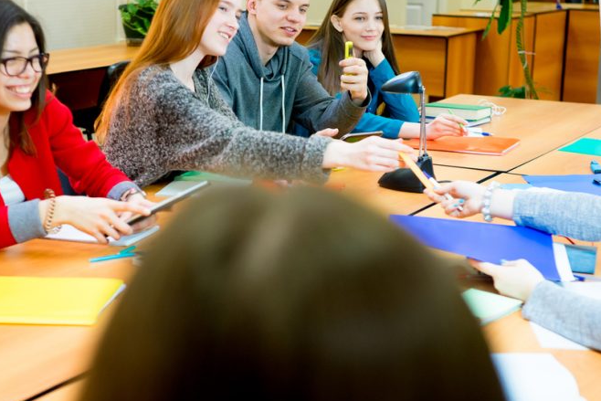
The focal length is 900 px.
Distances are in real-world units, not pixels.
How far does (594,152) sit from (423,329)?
276cm

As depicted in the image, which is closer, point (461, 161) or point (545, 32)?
point (461, 161)

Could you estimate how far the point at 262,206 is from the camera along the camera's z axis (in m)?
0.35

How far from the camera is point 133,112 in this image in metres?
2.41

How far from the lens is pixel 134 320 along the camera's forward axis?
0.35 meters

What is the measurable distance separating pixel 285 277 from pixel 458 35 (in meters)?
5.52

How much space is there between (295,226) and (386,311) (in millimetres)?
47

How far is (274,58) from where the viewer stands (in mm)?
3128

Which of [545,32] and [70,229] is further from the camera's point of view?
[545,32]

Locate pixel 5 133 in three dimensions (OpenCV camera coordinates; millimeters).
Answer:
(-694, -157, 2109)

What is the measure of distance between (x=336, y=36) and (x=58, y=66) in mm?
1584

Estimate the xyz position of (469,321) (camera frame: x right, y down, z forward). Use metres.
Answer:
(0.07, 0.05, 0.35)

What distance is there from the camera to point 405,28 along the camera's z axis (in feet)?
19.3

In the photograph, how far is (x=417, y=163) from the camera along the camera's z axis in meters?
2.50

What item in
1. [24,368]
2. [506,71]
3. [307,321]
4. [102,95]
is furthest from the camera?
[506,71]

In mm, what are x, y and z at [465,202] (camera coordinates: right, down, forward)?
(380, 5, 2090)

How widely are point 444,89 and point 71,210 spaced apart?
407cm

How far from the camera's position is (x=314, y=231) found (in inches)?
13.5

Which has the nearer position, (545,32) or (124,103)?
(124,103)

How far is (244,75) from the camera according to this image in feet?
9.72

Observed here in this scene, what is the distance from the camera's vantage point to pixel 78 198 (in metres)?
1.90

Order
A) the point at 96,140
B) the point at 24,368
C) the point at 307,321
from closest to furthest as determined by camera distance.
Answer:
the point at 307,321 → the point at 24,368 → the point at 96,140

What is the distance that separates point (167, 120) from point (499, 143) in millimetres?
1186
